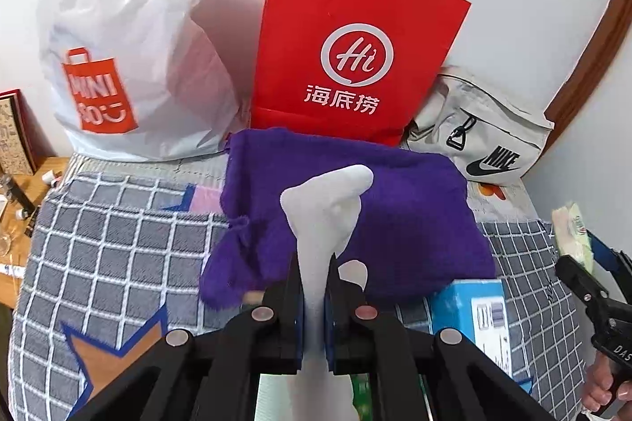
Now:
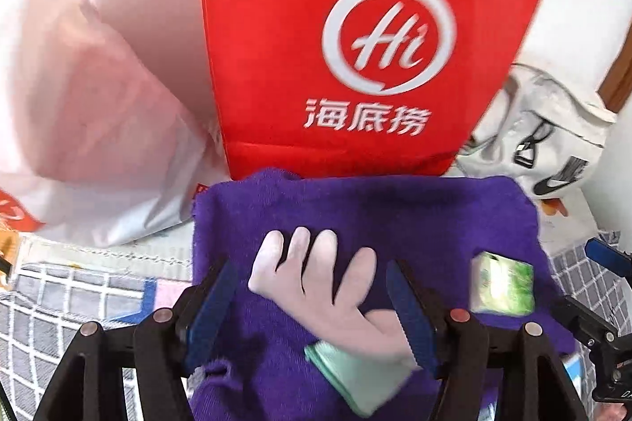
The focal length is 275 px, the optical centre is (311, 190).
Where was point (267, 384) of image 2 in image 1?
[264, 251]
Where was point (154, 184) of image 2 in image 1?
[209, 120]
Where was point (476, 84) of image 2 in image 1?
[409, 84]
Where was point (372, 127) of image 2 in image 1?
[344, 105]
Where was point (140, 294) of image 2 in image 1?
[182, 193]
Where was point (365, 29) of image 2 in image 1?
[343, 49]
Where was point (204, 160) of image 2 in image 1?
[236, 116]
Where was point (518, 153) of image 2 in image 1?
[451, 138]
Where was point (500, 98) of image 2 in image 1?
[438, 99]
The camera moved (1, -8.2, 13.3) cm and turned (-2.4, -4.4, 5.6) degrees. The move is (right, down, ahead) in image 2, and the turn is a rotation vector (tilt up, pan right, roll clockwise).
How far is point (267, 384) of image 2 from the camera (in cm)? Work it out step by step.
Same point in image 1: (264, 251)
Lens distortion: too large to triangulate
Depth ≈ 15.9 cm
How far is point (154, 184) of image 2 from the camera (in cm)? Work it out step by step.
Same point in image 1: (209, 120)
Lens distortion: too large to triangulate
Depth ≈ 17.9 cm
